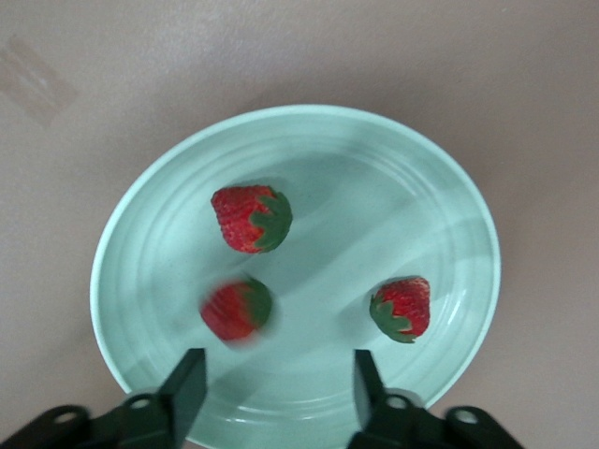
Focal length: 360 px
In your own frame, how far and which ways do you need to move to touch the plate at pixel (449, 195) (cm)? Right: 8.0 centimeters, then up: 7.7 centimeters, then forward: 1.3 centimeters
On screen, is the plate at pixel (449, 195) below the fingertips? No
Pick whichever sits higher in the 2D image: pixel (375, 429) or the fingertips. The fingertips
